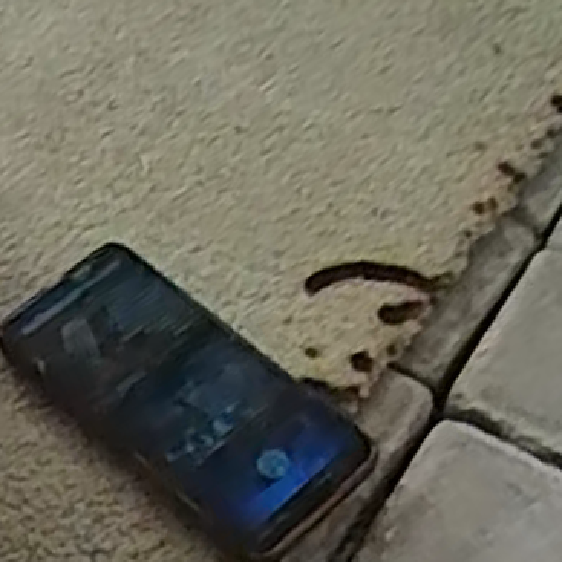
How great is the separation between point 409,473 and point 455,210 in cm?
14.5

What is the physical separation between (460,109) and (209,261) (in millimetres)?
170

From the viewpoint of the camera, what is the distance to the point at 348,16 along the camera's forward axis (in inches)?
27.61

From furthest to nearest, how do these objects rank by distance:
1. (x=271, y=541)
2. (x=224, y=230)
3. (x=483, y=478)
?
(x=224, y=230)
(x=483, y=478)
(x=271, y=541)

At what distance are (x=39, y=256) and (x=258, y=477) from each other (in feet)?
0.521

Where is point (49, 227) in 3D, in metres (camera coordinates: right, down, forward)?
(-0.110, -0.026, 0.579)

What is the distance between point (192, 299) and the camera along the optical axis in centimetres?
54.2

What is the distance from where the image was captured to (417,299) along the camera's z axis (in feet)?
1.847

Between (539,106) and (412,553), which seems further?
(539,106)

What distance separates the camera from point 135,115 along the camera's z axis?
62.7 centimetres

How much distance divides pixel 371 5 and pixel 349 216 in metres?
0.172

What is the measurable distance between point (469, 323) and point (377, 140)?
0.384 ft

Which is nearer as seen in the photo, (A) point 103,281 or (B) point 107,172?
(A) point 103,281

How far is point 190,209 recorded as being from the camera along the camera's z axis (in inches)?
23.23

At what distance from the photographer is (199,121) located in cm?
63.3

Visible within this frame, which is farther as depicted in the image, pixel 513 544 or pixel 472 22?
pixel 472 22

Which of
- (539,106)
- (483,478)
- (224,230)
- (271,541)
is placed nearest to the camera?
(271,541)

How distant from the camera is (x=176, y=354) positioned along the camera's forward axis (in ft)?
1.713

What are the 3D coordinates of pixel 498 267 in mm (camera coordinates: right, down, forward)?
(104, -6, 597)

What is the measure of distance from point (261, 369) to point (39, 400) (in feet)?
0.313

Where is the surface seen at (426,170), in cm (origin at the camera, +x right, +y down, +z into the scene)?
(7.1, -5.4, 61.7)

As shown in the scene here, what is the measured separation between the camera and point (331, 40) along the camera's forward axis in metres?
0.687

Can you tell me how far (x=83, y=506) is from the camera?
0.480 m
